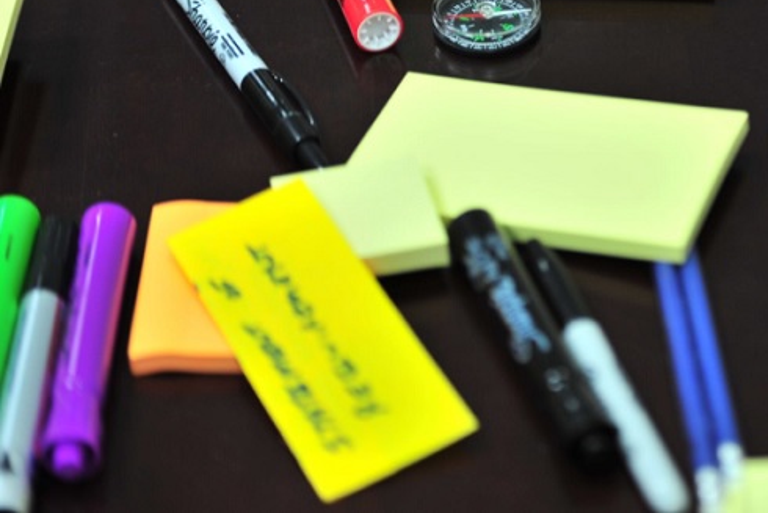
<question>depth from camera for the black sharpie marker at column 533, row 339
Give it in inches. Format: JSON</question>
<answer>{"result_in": 26.9}</answer>
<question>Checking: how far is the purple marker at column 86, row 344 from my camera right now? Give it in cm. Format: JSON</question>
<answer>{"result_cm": 69.5}</answer>
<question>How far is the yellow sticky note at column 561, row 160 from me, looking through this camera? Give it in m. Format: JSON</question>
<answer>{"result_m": 0.737}</answer>
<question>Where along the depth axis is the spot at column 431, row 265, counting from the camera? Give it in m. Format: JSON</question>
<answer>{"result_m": 0.721}</answer>
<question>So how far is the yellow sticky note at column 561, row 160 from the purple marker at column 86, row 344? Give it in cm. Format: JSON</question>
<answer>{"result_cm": 16.2}</answer>
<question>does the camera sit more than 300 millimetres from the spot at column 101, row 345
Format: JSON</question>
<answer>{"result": true}</answer>
